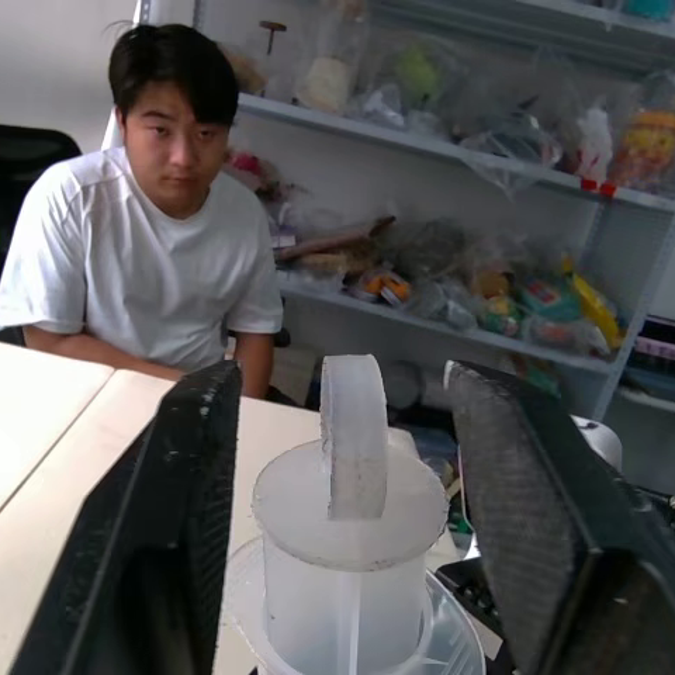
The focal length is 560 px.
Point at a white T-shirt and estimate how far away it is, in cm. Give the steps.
Location: (155, 284)
Opposite edges: (16, 225), (277, 289)
Size in pixels = √((277 − 16)² + (289 − 225)²) = 269 px
Physical size ≈ 46.4 cm
Depth = focal length × physical size / size in pixels = 560 × 46.4 / 269 = 96.6 cm
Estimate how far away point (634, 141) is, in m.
1.395
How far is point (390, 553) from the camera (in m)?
0.092
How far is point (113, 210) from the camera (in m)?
0.881
